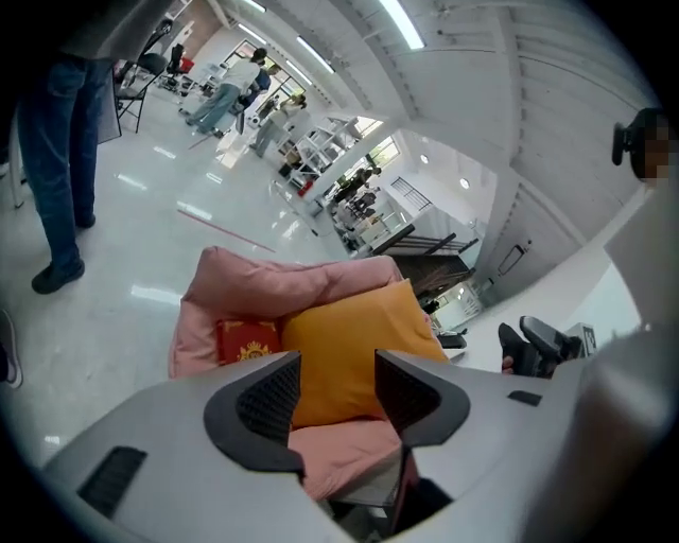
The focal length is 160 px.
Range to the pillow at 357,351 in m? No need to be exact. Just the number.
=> 0.43
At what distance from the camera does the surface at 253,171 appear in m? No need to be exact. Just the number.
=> 2.22
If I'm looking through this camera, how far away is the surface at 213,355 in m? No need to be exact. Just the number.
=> 0.32
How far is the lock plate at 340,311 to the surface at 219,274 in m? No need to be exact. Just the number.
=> not in frame
